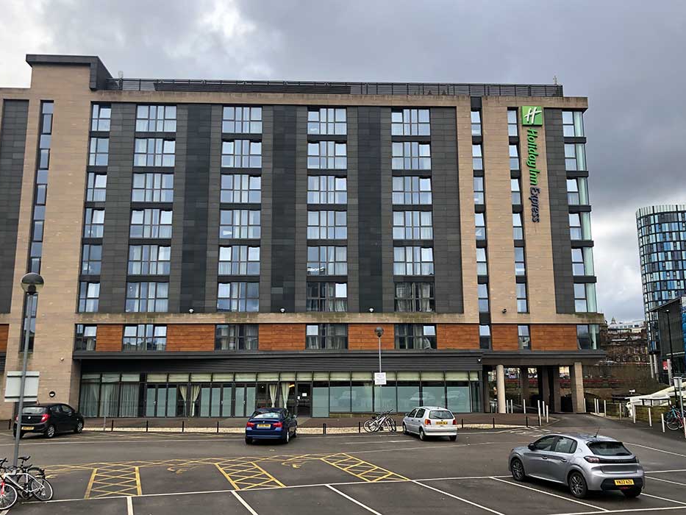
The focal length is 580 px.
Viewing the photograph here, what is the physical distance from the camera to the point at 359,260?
1802 inches

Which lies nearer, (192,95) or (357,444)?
(357,444)

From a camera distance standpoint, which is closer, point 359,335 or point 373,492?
point 373,492

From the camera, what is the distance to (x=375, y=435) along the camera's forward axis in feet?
98.0

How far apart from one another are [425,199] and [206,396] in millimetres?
22999

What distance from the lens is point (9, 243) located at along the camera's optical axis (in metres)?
44.5

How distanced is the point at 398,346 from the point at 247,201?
16.5m

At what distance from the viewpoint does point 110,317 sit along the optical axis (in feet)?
142

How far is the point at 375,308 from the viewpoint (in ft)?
148

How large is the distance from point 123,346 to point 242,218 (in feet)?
43.0

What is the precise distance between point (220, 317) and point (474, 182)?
23.0 meters

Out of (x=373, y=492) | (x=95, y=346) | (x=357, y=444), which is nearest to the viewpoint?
(x=373, y=492)

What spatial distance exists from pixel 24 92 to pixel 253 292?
959 inches

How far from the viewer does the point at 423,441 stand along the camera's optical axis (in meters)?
26.9

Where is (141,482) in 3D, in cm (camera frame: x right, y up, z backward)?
(-564, -629, -1624)

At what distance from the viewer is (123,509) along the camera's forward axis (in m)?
13.0

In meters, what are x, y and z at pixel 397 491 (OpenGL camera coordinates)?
(1.43, -6.13, -15.28)

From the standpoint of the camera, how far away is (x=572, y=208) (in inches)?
1874

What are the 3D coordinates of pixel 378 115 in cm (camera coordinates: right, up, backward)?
(293, 1181, -4830)

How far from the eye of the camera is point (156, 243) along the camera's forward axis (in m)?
45.1

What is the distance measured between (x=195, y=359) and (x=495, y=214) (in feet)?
85.5

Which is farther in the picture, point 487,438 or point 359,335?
point 359,335

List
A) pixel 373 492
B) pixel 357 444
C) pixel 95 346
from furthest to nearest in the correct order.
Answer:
pixel 95 346, pixel 357 444, pixel 373 492
